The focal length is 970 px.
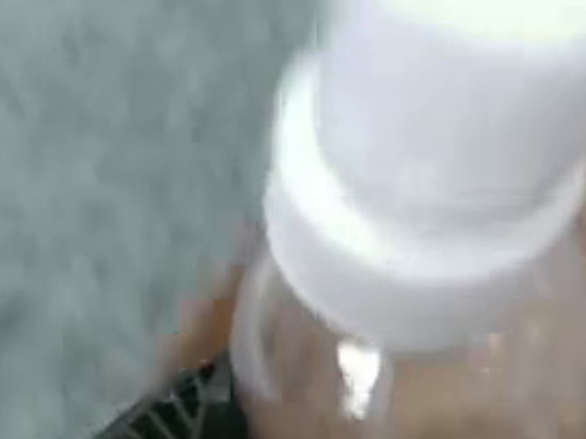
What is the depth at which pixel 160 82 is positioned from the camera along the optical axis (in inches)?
10.60

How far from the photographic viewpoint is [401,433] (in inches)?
4.38

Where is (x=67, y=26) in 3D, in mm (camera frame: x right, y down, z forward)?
(-65, -56, 286)

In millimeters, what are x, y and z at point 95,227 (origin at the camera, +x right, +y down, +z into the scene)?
(-48, 2, 244)

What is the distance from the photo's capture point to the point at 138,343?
0.736 ft

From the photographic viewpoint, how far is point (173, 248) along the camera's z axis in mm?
238

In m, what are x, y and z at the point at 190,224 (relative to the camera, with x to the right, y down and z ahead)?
(-0.025, 0.001, 0.241)

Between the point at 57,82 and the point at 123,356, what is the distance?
0.089 metres

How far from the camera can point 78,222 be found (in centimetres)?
24.5

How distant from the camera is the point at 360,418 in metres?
0.110

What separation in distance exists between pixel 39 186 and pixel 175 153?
3.5 centimetres

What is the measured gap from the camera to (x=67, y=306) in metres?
0.231

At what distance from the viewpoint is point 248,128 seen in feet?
0.842

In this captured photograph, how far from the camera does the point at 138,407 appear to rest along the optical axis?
0.118 m
